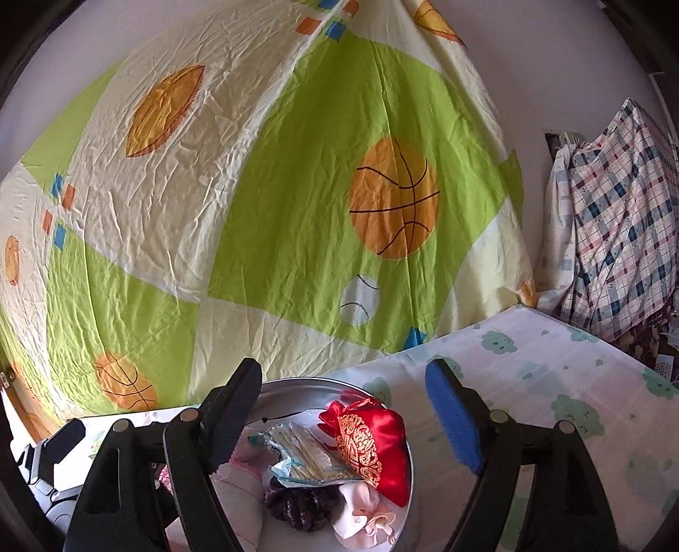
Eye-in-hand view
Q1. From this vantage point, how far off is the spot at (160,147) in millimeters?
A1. 254

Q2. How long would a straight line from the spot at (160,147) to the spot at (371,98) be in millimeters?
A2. 304

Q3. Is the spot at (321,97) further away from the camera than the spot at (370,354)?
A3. no

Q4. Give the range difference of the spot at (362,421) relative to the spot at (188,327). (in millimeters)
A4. -155

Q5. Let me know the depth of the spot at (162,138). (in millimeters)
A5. 251

